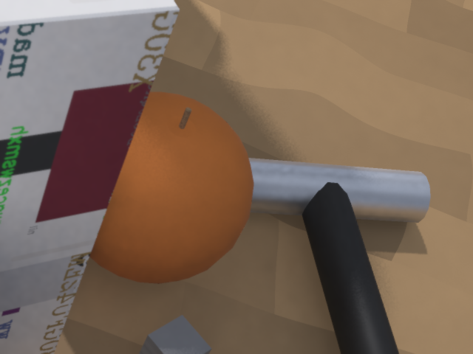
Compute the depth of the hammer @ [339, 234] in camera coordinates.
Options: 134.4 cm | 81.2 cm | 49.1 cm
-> 49.1 cm
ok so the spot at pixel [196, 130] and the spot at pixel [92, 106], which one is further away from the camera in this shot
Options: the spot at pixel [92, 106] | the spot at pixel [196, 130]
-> the spot at pixel [196, 130]
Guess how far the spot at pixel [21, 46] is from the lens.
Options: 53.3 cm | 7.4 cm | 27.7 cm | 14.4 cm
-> 27.7 cm
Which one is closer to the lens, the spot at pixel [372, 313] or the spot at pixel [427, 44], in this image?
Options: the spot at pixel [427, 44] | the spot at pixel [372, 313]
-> the spot at pixel [372, 313]
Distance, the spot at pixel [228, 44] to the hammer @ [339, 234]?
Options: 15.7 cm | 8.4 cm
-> 15.7 cm
